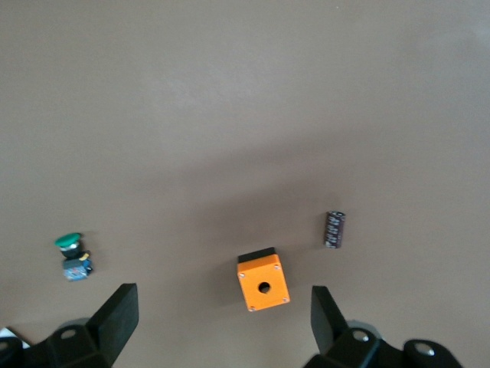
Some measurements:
Input: How far should the end effector advance along its axis to be level with the small black cylinder located at [335, 218]? (Unit: centimeters) Round it.
Output: 35
